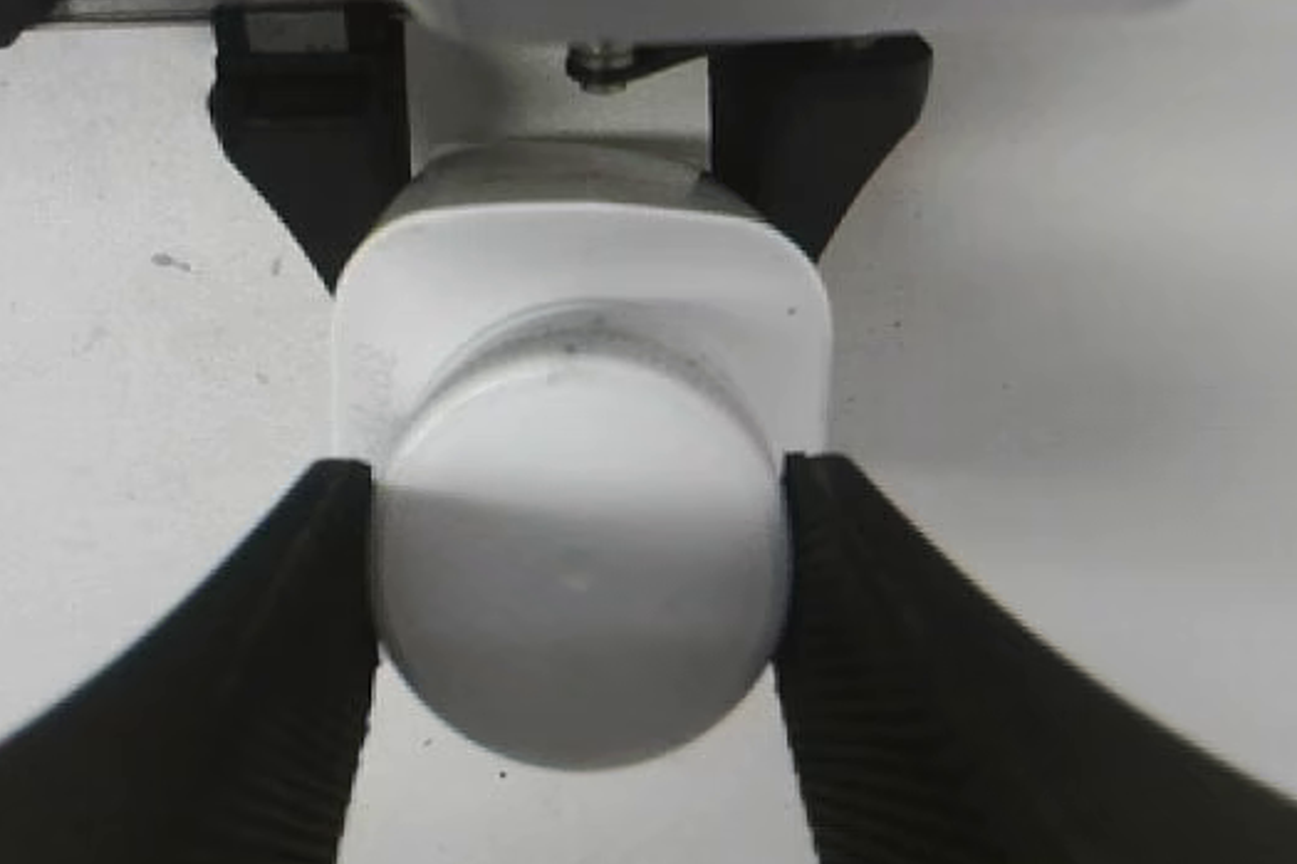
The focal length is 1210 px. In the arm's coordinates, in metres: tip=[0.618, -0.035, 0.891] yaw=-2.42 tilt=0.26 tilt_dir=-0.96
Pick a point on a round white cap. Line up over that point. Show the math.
Round white cap: pixel (580, 560)
Going straight down, the gripper lands at: (581, 550)
Error right in the image ≈ 0.000 m
Error up in the image ≈ 0.004 m
Image right, in the arm's axes = (cos(yaw), sin(yaw)) = (cos(-2.42), sin(-2.42)) = (-0.751, -0.661)
Image up, in the arm's axes = (-sin(yaw), cos(yaw)) = (0.661, -0.751)
Move = error right × image right + error up × image up = 0.000 × (-0.751, -0.661) + 0.004 × (0.661, -0.751) = (0.003, -0.003) m
Goal = tip + move = (0.618, -0.035) + (0.003, -0.003) = (0.621, -0.038) m
Distance to move = √(0.003² + (-0.003)²) = 0.004 m
Lined up to begin with (within 0.02 m)? 0.004 < 0.02, so yes
